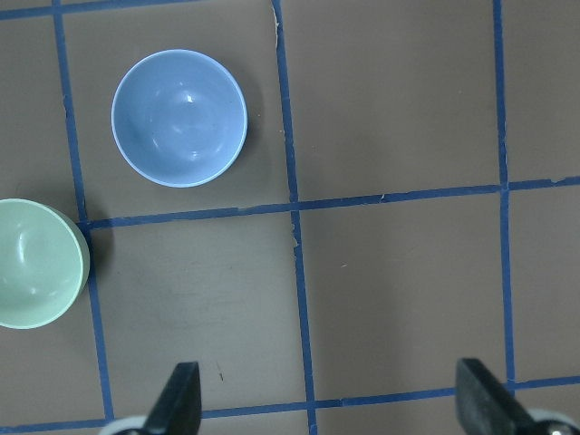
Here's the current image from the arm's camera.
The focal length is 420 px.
the green bowl near (45, 262) along-axis offset from fingertips	31.4 centimetres
left or right from the fingertips to the green bowl near (45, 262)	Left
